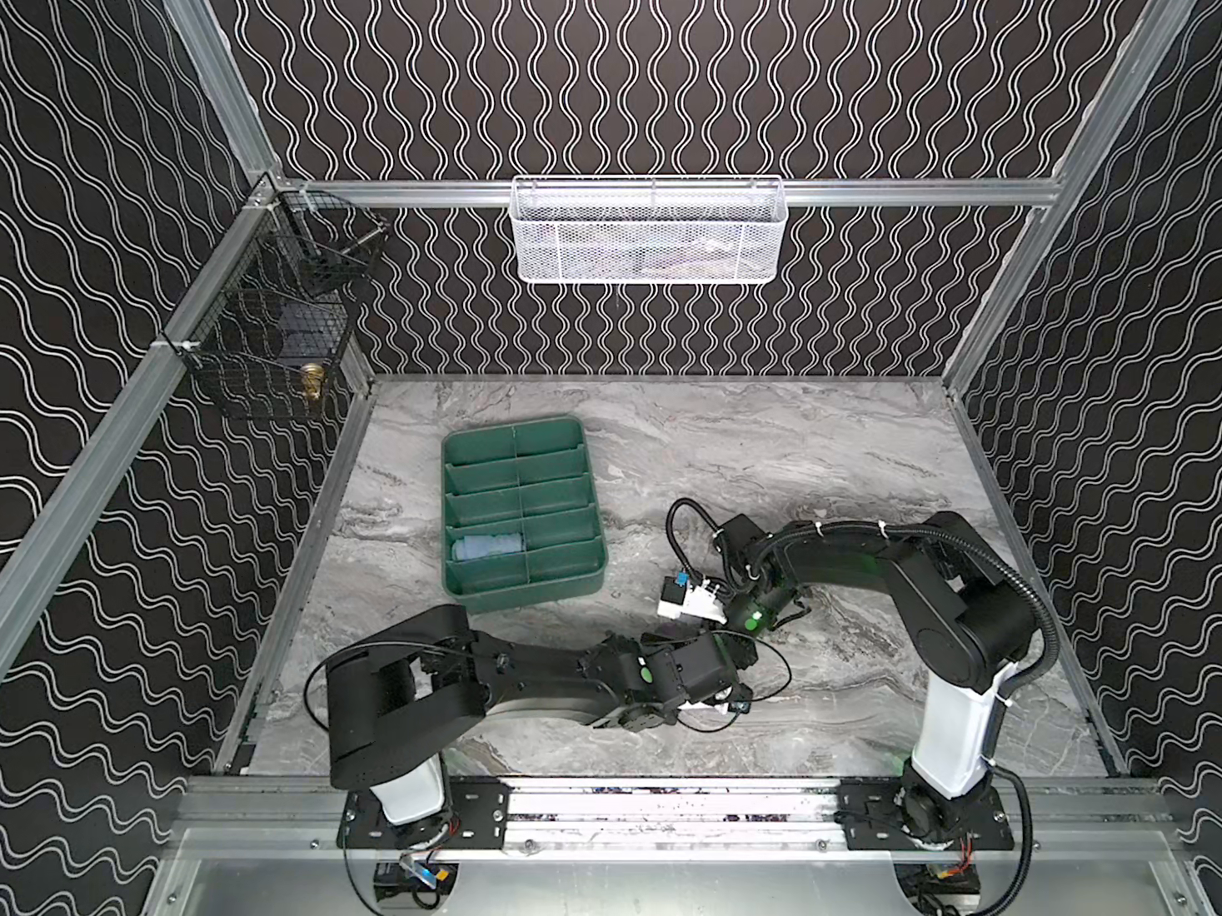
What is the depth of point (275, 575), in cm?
98.3
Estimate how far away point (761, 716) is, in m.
0.839
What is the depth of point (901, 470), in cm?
110.0
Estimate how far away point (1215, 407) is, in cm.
69.3
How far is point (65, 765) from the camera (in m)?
0.604
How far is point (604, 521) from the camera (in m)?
1.020
